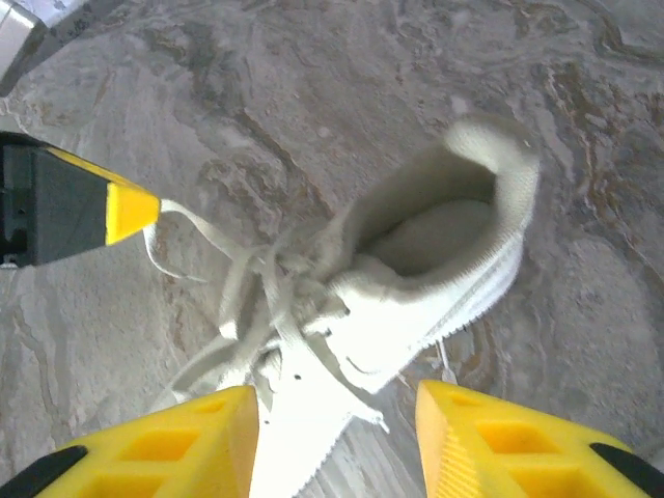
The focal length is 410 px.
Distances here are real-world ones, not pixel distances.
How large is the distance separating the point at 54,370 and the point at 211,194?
0.580 feet

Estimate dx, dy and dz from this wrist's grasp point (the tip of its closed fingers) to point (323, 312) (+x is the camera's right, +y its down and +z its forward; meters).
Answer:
(-0.005, -0.010, 0.070)

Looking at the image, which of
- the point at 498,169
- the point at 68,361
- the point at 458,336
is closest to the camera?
the point at 498,169

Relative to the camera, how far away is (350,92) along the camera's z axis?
1.173 ft

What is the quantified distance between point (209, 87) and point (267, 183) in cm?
14.1

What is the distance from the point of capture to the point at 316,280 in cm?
17.1

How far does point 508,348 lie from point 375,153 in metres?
0.175

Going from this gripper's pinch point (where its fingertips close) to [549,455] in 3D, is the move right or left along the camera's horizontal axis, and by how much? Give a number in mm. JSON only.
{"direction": "right", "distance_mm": 32}

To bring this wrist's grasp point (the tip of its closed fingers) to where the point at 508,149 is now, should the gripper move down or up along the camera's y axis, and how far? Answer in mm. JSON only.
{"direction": "up", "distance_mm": 77}

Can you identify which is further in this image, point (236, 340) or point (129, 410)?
point (129, 410)

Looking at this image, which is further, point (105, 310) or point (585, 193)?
point (105, 310)

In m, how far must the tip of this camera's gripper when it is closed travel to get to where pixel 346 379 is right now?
0.087

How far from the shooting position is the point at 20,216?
0.197m

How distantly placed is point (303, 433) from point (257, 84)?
1.039 feet

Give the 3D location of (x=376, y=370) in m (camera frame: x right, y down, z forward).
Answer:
(0.020, 0.056, 0.185)

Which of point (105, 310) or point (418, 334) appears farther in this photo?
point (105, 310)

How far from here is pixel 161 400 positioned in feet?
0.876

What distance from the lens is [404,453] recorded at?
0.231 meters

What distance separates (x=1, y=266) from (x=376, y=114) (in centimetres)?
27.5

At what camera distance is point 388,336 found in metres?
0.173

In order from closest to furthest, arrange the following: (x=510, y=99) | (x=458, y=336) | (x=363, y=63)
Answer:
(x=458, y=336)
(x=510, y=99)
(x=363, y=63)

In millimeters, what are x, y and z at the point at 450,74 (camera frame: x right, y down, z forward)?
(100, -150, 344)

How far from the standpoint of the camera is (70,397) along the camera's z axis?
0.286m

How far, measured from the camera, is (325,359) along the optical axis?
0.169 metres

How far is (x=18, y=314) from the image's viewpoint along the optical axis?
326 millimetres

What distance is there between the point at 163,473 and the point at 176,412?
19 millimetres

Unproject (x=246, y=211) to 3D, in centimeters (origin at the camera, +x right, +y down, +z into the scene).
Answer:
(-7.0, -3.1, 32.5)
